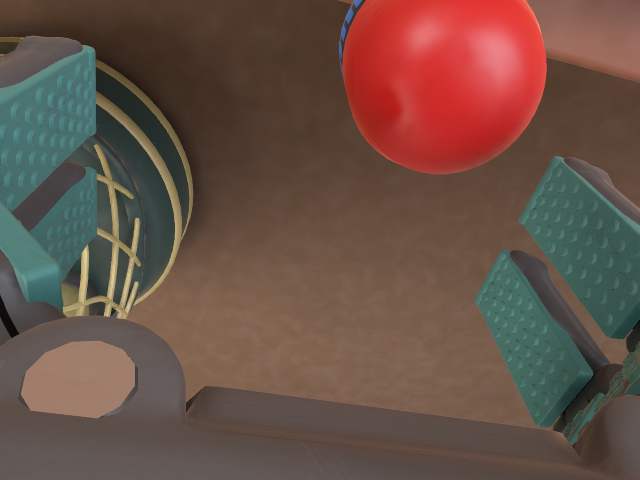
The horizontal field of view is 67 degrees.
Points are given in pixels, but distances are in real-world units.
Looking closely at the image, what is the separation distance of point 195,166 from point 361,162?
0.36 metres

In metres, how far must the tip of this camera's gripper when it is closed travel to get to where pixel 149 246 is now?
0.82

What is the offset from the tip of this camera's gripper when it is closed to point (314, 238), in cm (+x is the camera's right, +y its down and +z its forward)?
(-1.2, 0.8, 101.6)

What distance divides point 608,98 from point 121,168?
939 millimetres

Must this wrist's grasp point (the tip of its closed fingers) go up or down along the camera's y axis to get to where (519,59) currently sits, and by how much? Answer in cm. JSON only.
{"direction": "up", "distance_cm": 3.0}

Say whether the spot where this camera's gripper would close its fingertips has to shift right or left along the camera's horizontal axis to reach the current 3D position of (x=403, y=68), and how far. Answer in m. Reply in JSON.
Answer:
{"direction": "right", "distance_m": 0.020}

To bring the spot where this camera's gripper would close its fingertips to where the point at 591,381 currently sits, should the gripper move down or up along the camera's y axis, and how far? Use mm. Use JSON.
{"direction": "down", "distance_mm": 43}

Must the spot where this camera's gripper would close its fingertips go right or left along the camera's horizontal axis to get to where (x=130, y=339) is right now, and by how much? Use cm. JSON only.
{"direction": "left", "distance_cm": 1.6}

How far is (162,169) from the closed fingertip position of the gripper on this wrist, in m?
0.80

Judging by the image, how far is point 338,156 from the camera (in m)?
1.03

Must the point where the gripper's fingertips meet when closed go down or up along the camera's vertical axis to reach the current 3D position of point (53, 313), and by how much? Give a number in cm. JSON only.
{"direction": "down", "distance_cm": 2.0}

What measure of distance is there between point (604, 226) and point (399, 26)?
64mm

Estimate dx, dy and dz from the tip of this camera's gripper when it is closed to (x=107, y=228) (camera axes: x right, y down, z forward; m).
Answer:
(-0.377, -0.008, 0.729)

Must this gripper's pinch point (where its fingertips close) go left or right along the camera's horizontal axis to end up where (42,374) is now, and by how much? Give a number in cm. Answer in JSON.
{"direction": "left", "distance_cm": 2.1}

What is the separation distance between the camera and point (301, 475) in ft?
0.11

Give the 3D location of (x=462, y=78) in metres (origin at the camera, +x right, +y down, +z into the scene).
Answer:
(0.033, -0.037, 0.112)

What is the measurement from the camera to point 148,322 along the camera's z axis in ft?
4.20

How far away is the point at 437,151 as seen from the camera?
0.12m

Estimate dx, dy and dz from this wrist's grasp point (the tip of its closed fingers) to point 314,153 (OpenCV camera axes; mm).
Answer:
(-11, -172, 895)

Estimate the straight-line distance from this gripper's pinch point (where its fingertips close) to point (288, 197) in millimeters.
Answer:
959
